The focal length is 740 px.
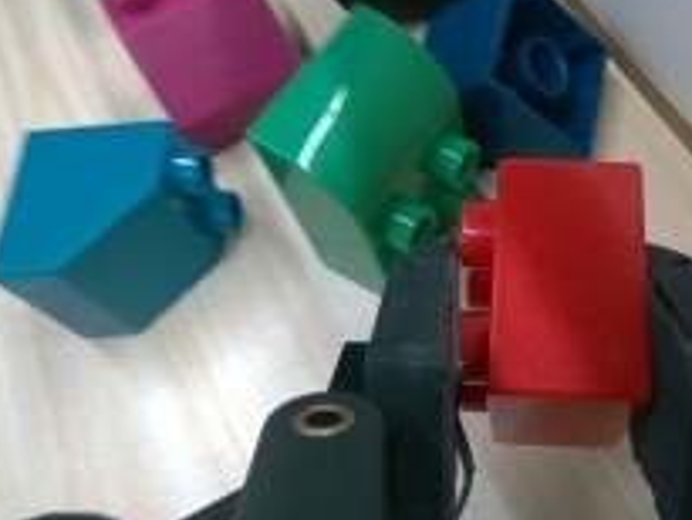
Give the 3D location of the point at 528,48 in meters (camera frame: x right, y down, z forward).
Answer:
(0.037, -0.043, 0.146)

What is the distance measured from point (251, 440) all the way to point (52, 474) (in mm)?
40

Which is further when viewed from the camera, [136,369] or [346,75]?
[136,369]

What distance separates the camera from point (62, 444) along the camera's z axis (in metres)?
0.16

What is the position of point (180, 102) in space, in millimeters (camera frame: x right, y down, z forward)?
(-35, -35, 170)

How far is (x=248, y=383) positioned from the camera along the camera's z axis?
15.4 cm

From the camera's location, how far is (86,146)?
14.9 centimetres

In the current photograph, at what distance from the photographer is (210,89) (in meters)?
0.17

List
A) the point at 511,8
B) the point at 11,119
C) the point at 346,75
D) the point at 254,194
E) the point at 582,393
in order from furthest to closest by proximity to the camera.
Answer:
1. the point at 11,119
2. the point at 254,194
3. the point at 511,8
4. the point at 346,75
5. the point at 582,393

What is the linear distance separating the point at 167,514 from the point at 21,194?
0.07m

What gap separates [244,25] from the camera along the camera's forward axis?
0.17 meters

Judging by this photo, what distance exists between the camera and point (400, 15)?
7.08 inches

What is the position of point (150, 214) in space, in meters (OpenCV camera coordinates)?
(-0.035, -0.009, 0.145)

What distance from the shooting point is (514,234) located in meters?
0.09

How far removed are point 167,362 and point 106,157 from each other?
4.3cm

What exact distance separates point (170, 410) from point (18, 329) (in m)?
0.04

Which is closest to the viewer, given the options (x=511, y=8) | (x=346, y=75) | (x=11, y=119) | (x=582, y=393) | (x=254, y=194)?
(x=582, y=393)

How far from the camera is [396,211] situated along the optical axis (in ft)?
0.43

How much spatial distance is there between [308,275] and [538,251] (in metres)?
0.08

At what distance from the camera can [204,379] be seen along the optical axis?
0.16 m

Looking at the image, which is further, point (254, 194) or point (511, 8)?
point (254, 194)

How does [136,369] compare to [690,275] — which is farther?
[136,369]
